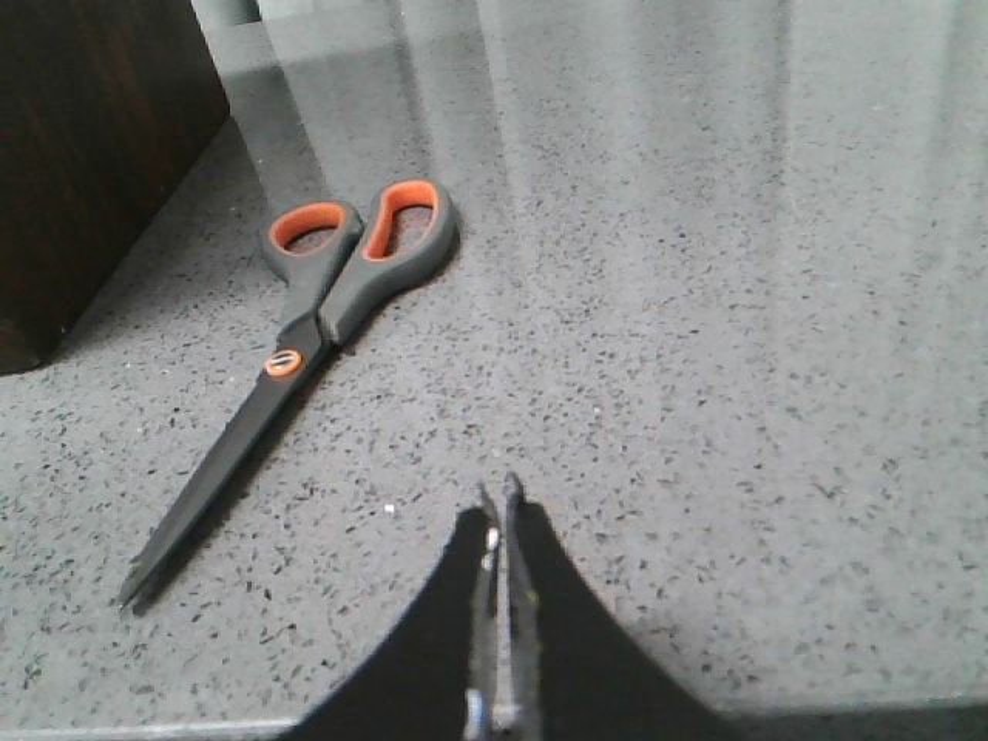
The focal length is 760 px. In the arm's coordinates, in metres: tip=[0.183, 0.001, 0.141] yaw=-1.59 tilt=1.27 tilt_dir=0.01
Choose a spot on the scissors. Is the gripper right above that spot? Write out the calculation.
Scissors: at (315, 315)
Where the gripper would land: (533, 702)
Error right in the picture ≈ -0.066 m
Error up in the picture ≈ 0.135 m
Picture right, in the arm's axes = (cos(yaw), sin(yaw)) = (cos(-1.59), sin(-1.59)) = (-0.019, -1.000)
Picture up, in the arm's axes = (-sin(yaw), cos(yaw)) = (1.000, -0.019)
Move = error right × picture right + error up × picture up = -0.066 × (-0.019, -1.000) + 0.135 × (1.000, -0.019) = (0.136, 0.063) m
Goal = tip + move = (0.183, 0.001) + (0.136, 0.063) = (0.319, 0.064) m
Length of the move = √(0.136² + 0.063²) = 0.150 m
Lined up (within 0.02 m)? 0.150 ≥ 0.02, so no
